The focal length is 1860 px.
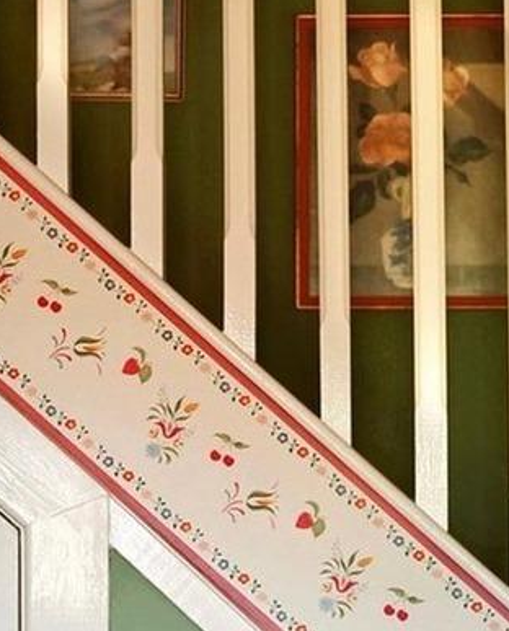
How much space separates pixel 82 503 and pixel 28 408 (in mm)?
132

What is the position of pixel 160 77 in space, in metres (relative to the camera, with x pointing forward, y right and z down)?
(2.30, -0.11, -0.29)

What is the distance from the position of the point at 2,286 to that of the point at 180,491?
330 millimetres

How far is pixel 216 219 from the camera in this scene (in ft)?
10.8

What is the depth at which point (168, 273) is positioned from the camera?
3286 mm

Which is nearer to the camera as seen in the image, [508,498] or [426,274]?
[426,274]

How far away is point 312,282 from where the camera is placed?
10.7 feet

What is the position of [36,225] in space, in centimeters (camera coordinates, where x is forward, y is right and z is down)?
(228, -26, -11)

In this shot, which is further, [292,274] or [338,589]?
[292,274]

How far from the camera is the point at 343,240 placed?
2270mm

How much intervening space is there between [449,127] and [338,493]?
4.03 ft

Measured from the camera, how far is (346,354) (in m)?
2.25

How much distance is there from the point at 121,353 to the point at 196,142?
1.11m

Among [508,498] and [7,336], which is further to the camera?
[508,498]

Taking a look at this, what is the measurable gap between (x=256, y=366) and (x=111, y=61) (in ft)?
3.89

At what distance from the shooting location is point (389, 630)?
218 centimetres

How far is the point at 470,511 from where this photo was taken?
320cm

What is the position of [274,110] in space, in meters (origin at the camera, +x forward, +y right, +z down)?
(3.31, 0.04, -0.36)

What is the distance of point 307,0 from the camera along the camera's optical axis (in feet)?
10.9

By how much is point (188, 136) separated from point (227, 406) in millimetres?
1161

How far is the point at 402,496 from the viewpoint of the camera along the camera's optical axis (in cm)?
221
